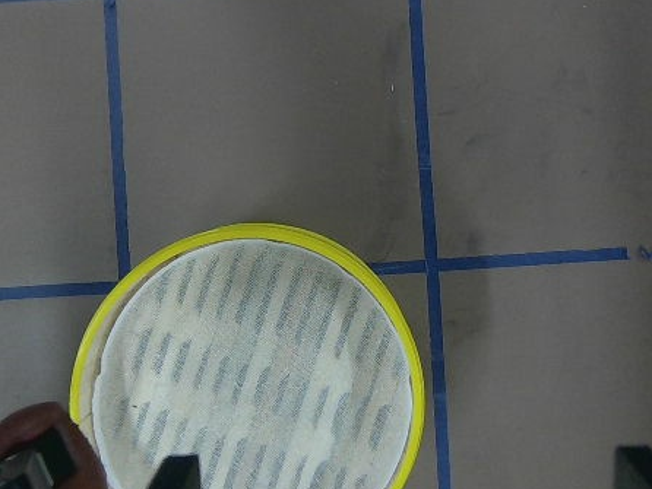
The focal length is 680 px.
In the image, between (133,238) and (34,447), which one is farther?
(133,238)

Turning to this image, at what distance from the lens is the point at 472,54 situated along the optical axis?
1.717 ft

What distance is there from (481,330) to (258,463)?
199mm

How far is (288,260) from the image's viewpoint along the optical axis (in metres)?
0.45

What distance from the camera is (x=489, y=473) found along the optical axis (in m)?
0.54

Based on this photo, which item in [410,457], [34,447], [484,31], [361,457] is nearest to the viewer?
[34,447]

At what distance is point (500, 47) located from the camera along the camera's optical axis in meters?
0.52

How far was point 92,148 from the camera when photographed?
21.46 inches

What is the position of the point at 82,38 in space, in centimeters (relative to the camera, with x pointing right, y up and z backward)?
(-19.4, 16.5, -54.2)

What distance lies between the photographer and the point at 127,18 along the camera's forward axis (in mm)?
539

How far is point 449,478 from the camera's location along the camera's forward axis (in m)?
0.54

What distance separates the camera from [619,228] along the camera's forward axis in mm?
523

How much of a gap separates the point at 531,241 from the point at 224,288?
0.24 metres

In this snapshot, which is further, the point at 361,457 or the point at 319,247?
the point at 361,457

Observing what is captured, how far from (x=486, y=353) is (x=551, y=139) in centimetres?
17.8

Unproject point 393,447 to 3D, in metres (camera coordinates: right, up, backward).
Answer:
(0.045, -0.134, -0.451)

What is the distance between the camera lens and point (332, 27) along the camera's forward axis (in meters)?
0.53

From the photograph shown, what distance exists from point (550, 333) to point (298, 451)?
0.22 meters

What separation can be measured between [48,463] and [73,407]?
0.12 meters

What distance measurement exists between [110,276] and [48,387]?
10.2 centimetres

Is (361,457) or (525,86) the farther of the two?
(525,86)

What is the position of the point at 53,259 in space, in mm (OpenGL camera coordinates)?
(-217, -11, -551)

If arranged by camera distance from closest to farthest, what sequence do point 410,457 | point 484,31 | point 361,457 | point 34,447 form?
point 34,447 → point 410,457 → point 361,457 → point 484,31
